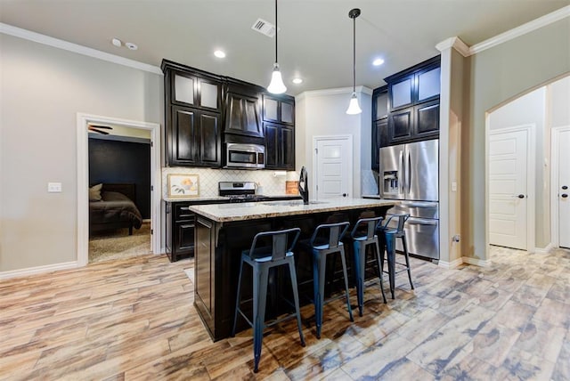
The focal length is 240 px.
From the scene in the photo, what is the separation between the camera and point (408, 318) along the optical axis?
83.5 inches

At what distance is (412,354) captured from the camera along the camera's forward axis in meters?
1.67

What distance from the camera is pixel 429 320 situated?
82.4 inches

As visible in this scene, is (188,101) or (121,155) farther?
(121,155)

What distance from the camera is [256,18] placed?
275cm

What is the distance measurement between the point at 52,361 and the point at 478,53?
5.59 m

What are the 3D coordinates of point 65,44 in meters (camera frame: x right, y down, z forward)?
(-2.96, -1.96, 3.20)

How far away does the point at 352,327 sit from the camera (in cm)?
200

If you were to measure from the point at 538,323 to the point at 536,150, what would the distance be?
3382 mm

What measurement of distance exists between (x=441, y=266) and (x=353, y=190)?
194cm

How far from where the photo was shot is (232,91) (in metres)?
4.30

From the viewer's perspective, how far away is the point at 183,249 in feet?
11.9

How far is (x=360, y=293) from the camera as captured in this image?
2.18m

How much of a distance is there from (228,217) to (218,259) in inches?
16.9

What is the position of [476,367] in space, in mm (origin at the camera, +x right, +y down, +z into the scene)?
(1266, 1166, 1567)

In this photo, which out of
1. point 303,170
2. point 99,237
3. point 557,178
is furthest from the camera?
point 99,237

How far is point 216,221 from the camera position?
5.36ft

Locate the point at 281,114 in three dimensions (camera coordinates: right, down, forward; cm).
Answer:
(-7, -160, 500)

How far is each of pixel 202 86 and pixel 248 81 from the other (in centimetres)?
86

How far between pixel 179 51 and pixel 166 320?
3.44 m

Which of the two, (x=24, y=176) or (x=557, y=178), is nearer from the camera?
(x=24, y=176)

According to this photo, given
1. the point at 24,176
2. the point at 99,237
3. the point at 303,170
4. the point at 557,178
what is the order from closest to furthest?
1. the point at 303,170
2. the point at 24,176
3. the point at 557,178
4. the point at 99,237
